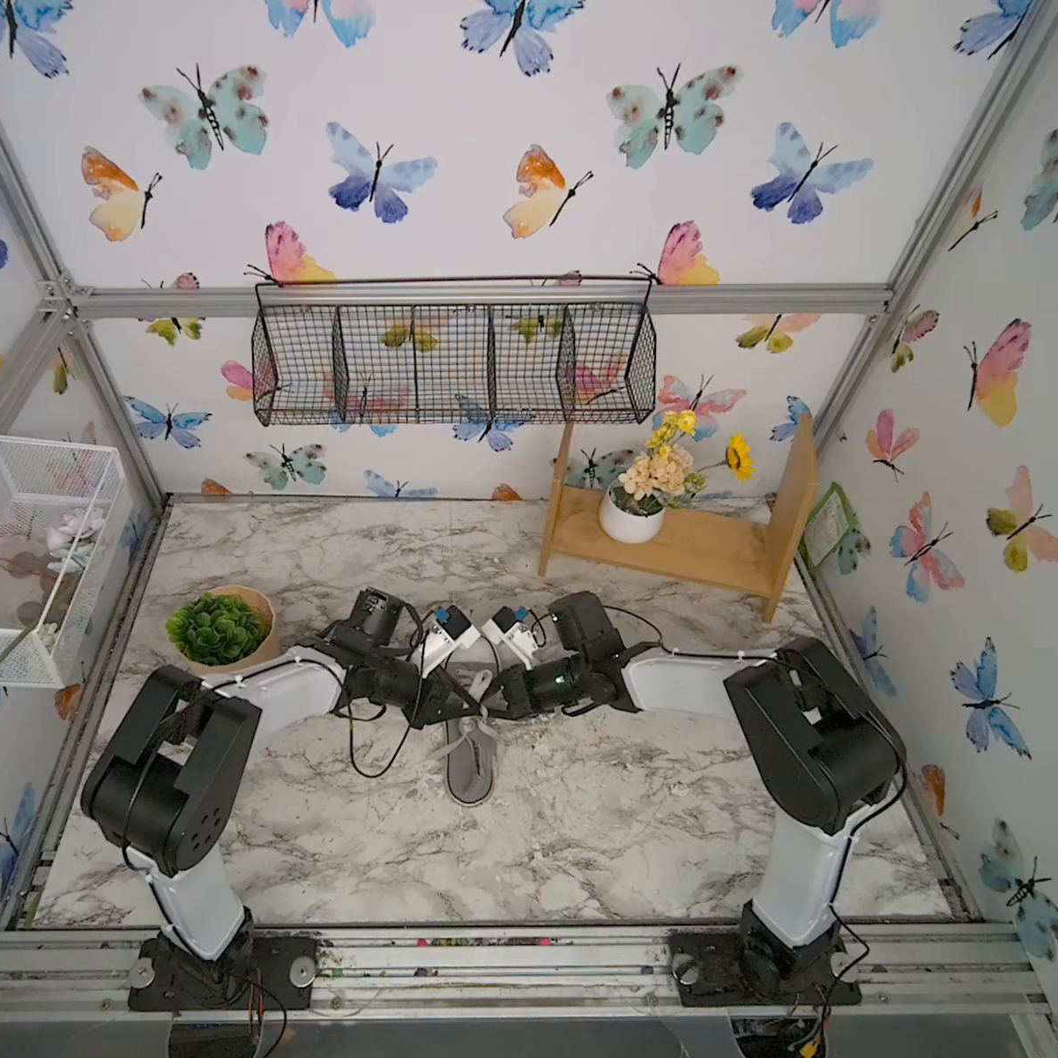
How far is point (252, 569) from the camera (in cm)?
113.8
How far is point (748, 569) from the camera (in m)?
1.044
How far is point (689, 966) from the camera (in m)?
0.751
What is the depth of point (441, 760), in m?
0.906
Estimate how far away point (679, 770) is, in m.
0.909
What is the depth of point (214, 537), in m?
1.181
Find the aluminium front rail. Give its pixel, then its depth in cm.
(363, 975), 76.3 cm
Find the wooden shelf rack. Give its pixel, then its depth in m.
(750, 552), 1.062 m
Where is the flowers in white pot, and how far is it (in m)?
(663, 475), 0.922 m
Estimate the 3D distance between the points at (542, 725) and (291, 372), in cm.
65.3
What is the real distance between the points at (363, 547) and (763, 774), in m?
0.761
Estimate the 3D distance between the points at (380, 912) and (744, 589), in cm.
70.3
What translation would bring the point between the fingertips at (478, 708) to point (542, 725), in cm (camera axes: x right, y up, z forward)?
9.7, -4.1, 7.8
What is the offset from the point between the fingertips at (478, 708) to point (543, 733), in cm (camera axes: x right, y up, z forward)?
9.7, -5.2, 7.1
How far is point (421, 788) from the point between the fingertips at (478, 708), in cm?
13.7
